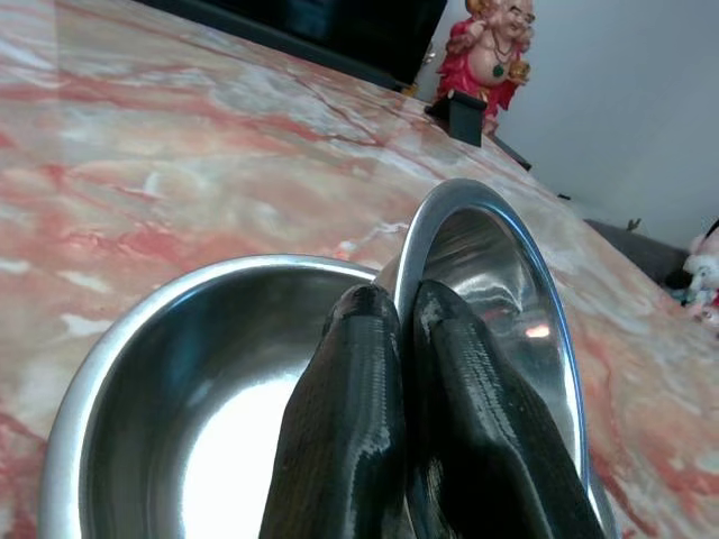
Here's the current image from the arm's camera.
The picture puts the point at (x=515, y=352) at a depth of 18.5 centimetres.
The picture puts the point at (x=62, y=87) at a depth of 35.3 centimetres.
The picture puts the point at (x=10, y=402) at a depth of 15.2 centimetres.
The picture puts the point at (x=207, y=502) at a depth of 14.3 centimetres.
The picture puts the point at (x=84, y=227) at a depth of 23.5 centimetres.
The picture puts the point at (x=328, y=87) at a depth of 67.4 centimetres.
